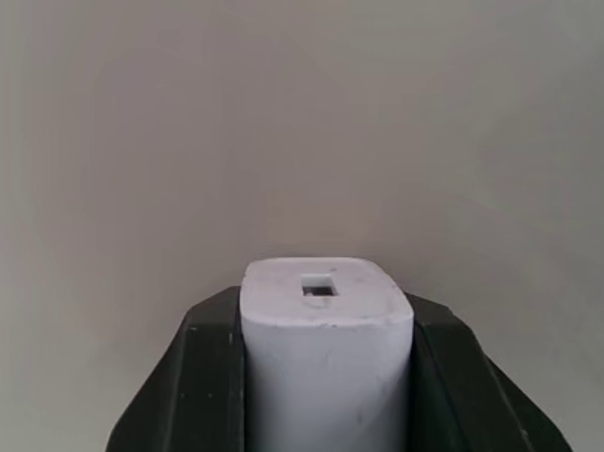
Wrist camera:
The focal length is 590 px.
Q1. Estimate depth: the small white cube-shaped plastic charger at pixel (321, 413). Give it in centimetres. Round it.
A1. It's roughly 7 cm from the lens.

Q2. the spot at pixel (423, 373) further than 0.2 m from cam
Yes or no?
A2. no

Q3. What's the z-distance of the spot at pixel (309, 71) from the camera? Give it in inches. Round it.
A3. I'd say 4 in.

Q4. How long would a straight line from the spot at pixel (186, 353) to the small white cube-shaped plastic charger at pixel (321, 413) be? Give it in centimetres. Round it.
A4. About 2 cm.

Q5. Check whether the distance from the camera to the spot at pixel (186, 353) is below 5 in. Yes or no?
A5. yes

